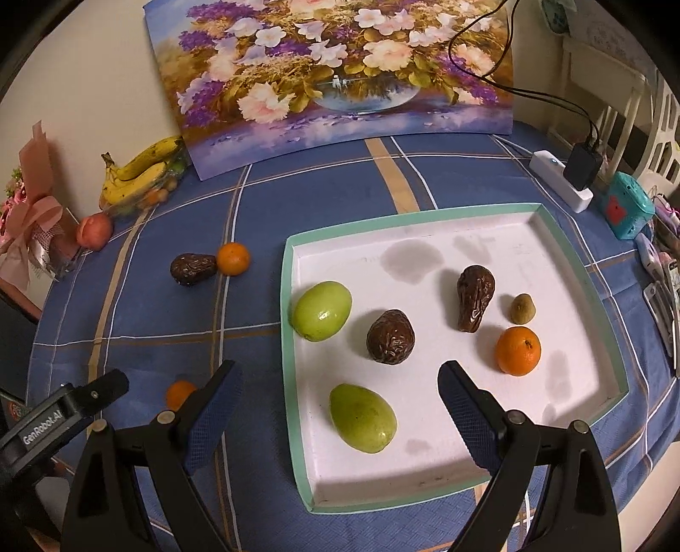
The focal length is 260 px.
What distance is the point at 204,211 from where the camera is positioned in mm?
325

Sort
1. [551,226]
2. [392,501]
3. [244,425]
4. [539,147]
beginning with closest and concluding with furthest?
[392,501]
[244,425]
[551,226]
[539,147]

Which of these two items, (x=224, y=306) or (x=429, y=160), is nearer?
(x=224, y=306)

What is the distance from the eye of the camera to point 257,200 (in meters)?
0.313

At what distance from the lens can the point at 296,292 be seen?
22.8 centimetres

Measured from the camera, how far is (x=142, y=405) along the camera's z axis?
19.4 centimetres

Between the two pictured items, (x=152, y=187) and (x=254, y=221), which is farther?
(x=152, y=187)

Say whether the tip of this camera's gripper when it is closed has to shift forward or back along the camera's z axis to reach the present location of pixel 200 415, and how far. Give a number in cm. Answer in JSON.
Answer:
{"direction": "back", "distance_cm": 6.1}

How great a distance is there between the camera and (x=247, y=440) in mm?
174

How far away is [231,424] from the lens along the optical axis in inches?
7.16

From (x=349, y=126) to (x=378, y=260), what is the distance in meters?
0.252

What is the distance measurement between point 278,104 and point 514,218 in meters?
0.356

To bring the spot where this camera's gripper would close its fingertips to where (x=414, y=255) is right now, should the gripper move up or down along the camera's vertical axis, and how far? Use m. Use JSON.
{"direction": "up", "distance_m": 0.070}

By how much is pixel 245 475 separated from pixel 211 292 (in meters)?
0.181

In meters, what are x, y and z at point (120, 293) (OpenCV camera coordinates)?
(-0.314, 0.003, 0.277)

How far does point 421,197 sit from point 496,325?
16.2 centimetres

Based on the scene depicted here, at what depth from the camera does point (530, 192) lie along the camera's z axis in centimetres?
26.5

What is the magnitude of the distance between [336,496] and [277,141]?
0.445 meters

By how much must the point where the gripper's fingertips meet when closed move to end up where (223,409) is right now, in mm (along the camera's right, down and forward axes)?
(-44, 8, -45)

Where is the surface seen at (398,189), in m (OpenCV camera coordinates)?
(0.069, -0.119, 0.280)

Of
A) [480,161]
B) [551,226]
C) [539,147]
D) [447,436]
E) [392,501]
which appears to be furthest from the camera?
[539,147]

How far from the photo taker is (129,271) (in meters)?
0.296

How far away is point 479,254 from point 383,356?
146 millimetres

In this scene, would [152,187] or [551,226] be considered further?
[152,187]

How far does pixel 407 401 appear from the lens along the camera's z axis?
17.4 cm

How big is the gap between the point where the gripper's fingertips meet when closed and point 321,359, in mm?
74

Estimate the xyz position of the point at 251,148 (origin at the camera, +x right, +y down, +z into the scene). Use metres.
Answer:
(-0.140, -0.228, 0.355)
